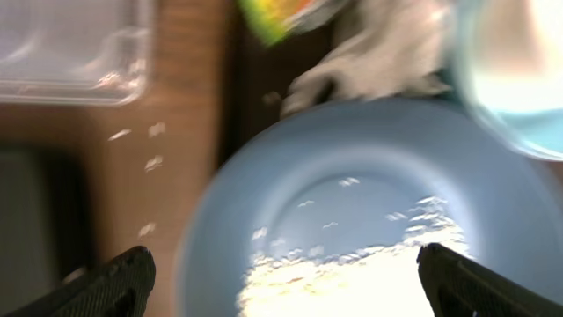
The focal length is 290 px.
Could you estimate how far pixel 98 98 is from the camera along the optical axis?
0.182m

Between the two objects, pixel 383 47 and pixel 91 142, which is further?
pixel 91 142

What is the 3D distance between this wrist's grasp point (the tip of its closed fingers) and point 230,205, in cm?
6.6

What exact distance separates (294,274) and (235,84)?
0.129 m

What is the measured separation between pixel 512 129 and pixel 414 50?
0.214 ft

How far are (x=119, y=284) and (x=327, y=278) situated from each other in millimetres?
140

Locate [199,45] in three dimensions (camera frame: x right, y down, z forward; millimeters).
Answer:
(-54, -72, 182)

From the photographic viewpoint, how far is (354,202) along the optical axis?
0.184 m

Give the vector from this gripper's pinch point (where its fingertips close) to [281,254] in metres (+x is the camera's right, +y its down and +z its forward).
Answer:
(0.000, 0.028, 0.090)

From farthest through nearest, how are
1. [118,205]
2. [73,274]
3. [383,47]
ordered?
1. [118,205]
2. [73,274]
3. [383,47]

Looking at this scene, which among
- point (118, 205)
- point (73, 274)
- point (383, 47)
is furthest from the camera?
point (118, 205)

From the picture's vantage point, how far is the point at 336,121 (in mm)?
145

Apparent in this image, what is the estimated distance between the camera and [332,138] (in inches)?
6.23

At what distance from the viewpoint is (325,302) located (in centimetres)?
18.7

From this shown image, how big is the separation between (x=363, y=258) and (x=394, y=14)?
0.473ft

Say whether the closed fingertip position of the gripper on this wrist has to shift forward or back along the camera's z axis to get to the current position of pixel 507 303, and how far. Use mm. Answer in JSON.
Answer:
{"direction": "back", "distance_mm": 36}

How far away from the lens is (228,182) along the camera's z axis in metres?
0.143

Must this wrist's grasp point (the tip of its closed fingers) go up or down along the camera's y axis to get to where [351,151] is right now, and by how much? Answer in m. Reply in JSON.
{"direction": "up", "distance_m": 0.038}

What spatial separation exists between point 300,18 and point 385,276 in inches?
6.64

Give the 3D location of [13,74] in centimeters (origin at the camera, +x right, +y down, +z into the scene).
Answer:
(-17.0, -5.3, 17.9)

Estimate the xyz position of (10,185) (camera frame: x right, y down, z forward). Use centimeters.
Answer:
(-14.6, 1.4, 15.1)

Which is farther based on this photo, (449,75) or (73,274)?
(73,274)

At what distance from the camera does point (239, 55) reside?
18.1 centimetres

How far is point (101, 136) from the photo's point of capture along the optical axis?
18.5cm

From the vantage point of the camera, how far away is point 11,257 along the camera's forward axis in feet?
0.498

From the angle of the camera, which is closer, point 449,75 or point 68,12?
point 449,75

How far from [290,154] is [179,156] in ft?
0.255
